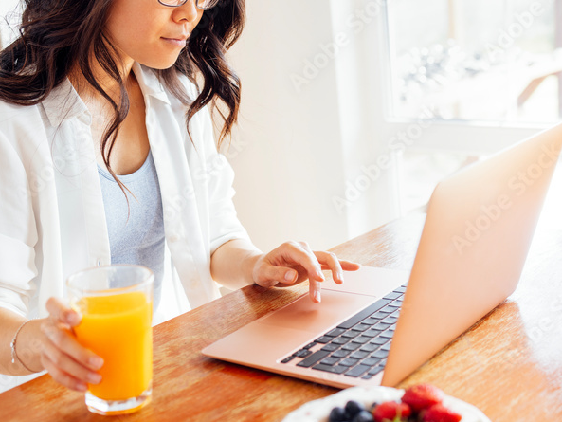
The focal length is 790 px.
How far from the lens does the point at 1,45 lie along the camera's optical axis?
222 centimetres

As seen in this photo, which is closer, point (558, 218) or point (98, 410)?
point (98, 410)

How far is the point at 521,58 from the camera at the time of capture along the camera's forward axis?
212 cm

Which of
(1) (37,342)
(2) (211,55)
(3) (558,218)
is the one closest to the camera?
(1) (37,342)

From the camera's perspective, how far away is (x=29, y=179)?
4.05 ft

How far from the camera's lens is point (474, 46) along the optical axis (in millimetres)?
2201

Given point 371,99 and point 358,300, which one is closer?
point 358,300

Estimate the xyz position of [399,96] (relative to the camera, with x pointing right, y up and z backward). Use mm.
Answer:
(363, 351, -2411)

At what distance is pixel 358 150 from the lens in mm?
2468

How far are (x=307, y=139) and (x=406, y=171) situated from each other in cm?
32

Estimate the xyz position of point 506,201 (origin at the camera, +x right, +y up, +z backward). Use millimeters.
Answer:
(248, 11, -871)

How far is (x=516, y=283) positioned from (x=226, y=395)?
0.44 metres

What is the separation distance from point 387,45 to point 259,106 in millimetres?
465

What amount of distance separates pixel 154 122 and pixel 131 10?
26cm

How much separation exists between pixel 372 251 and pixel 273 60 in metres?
1.32

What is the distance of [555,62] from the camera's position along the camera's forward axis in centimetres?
206

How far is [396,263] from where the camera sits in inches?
48.4

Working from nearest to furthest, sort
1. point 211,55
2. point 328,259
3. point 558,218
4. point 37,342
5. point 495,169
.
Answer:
point 495,169 → point 37,342 → point 328,259 → point 211,55 → point 558,218

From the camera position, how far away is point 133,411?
82cm

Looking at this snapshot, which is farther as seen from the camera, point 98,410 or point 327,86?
point 327,86

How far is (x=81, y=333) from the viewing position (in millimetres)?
816

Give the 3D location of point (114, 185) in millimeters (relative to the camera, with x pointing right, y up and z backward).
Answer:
(-293, 45, -1387)

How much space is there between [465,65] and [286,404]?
1.63 m
